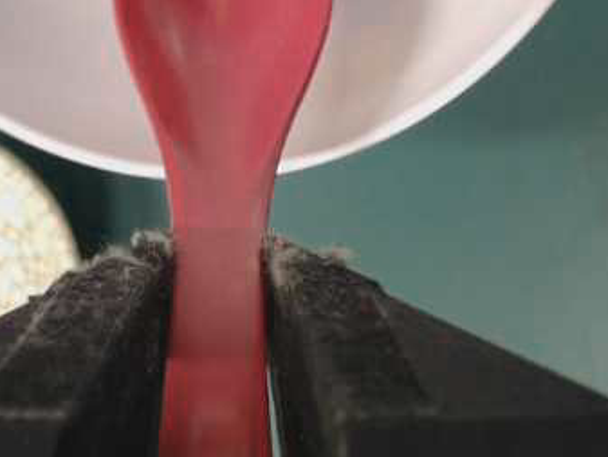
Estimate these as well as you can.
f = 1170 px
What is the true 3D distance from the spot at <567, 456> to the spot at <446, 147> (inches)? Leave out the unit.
7.7
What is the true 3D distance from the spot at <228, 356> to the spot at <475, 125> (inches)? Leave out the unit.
5.3
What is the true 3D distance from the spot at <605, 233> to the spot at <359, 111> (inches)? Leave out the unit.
3.7
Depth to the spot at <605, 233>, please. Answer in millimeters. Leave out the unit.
278
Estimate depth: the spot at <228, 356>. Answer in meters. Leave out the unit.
0.154
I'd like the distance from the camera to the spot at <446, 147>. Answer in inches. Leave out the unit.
10.8
